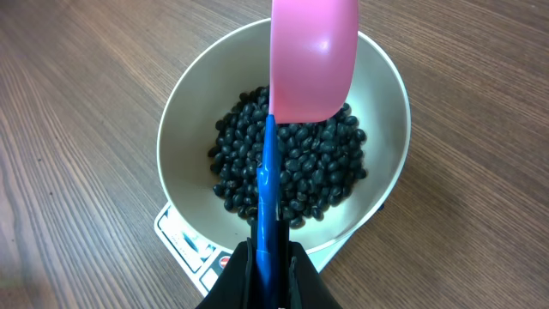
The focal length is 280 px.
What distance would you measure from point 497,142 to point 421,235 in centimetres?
10.1

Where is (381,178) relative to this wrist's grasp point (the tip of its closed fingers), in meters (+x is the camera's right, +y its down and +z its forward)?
(0.069, -0.019, 0.078)

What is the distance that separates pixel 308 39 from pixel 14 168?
48.5 centimetres

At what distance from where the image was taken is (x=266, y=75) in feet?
0.795

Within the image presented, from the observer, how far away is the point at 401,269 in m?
0.221

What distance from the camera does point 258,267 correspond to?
8.0 cm

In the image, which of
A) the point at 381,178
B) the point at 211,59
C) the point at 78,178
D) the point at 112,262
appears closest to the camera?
the point at 381,178

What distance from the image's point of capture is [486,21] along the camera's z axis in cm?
26.0

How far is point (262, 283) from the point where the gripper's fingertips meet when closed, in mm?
18

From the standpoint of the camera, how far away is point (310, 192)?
20.9 cm

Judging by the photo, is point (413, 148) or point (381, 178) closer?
point (381, 178)

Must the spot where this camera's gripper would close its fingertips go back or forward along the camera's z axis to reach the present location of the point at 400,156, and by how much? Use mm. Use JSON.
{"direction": "forward", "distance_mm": 58}

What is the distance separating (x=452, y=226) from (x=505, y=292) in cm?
5.3

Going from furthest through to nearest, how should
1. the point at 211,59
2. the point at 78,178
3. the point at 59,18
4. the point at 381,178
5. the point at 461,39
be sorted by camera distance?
1. the point at 59,18
2. the point at 78,178
3. the point at 461,39
4. the point at 211,59
5. the point at 381,178

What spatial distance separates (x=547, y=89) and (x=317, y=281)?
0.285m

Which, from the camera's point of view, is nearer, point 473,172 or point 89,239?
point 473,172

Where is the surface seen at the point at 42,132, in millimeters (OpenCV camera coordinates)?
(-336, -31, 403)

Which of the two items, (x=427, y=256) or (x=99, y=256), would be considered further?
(x=99, y=256)

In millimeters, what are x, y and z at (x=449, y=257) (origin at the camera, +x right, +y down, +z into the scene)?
(139, 81, 214)

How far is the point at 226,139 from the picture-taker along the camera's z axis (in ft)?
0.773

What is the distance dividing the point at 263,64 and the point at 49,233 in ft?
1.109

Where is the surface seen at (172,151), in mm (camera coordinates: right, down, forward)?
(-74, -2, 207)

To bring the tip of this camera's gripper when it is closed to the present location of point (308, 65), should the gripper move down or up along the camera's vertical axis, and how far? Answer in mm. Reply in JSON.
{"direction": "up", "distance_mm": 73}

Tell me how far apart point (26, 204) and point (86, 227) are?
118 millimetres

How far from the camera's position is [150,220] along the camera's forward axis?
0.998ft

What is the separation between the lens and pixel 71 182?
35.6cm

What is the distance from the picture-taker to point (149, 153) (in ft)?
1.090
